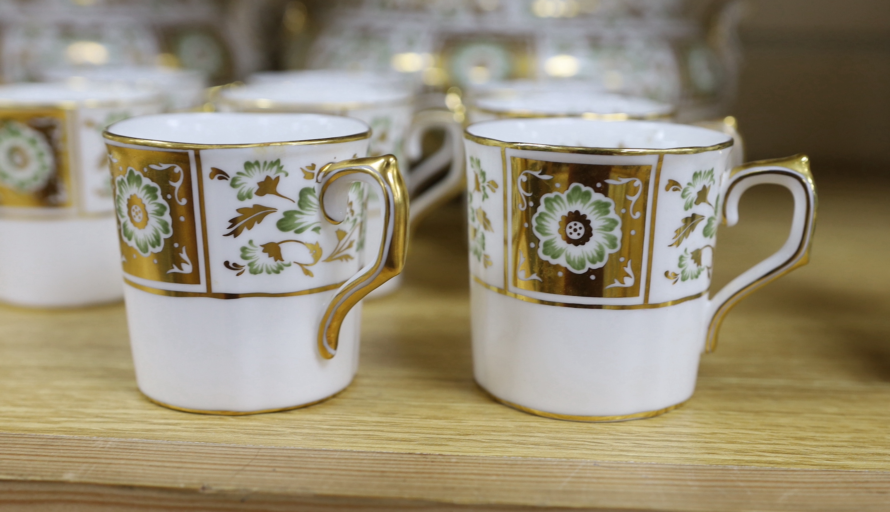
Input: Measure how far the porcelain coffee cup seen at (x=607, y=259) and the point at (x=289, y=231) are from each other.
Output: 7.2 cm
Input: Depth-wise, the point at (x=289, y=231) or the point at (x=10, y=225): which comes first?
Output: the point at (x=289, y=231)
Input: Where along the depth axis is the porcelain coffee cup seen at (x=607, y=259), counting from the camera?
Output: 29.6 cm
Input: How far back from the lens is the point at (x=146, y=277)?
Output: 30.6 cm
